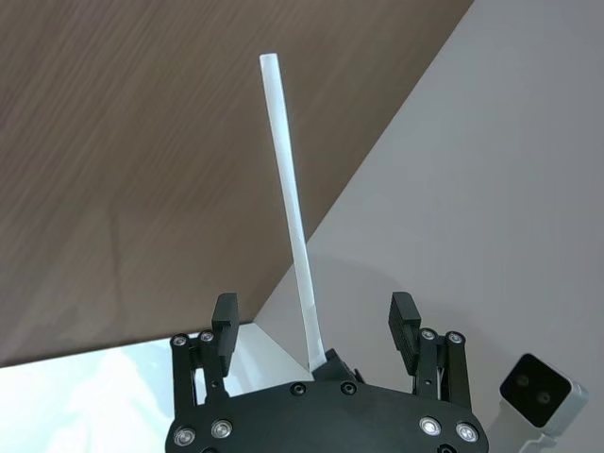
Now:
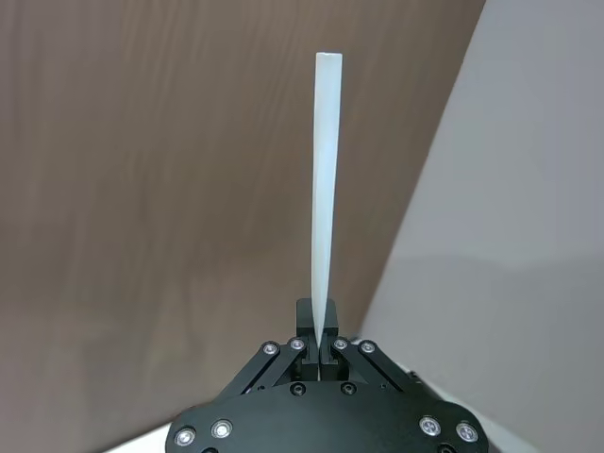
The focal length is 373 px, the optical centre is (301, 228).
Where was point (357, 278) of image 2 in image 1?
[267, 262]
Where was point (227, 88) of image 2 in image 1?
[214, 28]
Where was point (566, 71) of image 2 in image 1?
[485, 130]
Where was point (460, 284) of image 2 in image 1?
[357, 288]
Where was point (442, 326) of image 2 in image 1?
[332, 323]
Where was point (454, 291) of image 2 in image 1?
[351, 293]
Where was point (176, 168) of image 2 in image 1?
[140, 88]
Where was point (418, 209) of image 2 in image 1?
[338, 213]
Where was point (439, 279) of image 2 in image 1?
[340, 280]
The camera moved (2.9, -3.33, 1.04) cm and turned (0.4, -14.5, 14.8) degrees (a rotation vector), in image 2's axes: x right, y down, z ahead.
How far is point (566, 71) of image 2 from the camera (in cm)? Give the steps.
Match in image 1: (485, 130)
Lens distortion: small
With the camera's turn undone = (485, 130) rotated by (-0.4, 14.5, -14.8) degrees = (581, 52)
Parallax in y = 52 - 71 = -19 px
Pixels from centre = 52 - 228 = -176 px
Depth = (focal length * move down - pixels from centre * move ahead) / parallax = (373 * (-3.33) - (-176) * 1.04) / (-19) = (-1242.09 - (-183.04)) / (-19) = -1059.05 / (-19) = 55.7 cm
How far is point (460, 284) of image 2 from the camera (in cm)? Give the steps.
Match in image 1: (357, 288)
Lens distortion: small
With the camera's turn undone = (357, 288) rotated by (-0.4, 14.5, -14.8) degrees = (474, 265)
Parallax in y = 265 - 284 = -19 px
Pixels from centre = 265 - 228 = 37 px
Depth = (focal length * move down - pixels from centre * move ahead) / parallax = (373 * (-3.33) - 37 * 1.04) / (-19) = (-1242.09 - 38.48) / (-19) = -1280.57 / (-19) = 67.4 cm
